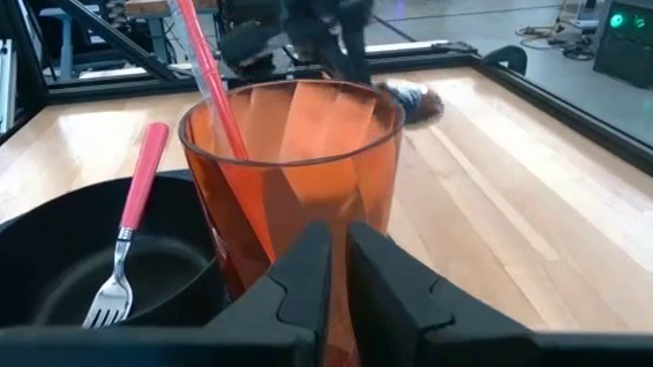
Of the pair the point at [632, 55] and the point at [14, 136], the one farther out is the point at [632, 55].
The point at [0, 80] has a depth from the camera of 0.624 m.
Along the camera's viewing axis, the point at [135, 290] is 0.318 m out.
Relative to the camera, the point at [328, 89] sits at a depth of 0.206 m.
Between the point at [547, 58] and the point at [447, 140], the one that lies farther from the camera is the point at [547, 58].
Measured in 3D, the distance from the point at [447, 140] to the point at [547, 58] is 3.730 m.
